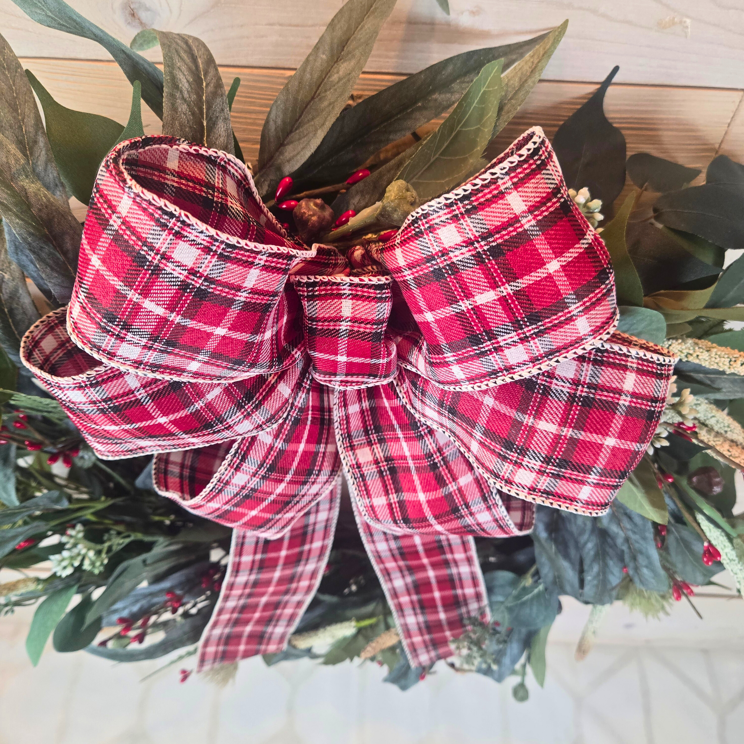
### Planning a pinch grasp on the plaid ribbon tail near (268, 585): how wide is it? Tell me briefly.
6.9 centimetres, roughly.

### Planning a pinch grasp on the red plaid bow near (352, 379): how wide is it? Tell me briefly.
Just about 30.0 centimetres.

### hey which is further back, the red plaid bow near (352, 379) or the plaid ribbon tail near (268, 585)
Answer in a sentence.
It's the plaid ribbon tail.

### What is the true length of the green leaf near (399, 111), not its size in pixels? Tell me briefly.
Around 15.1 centimetres long.

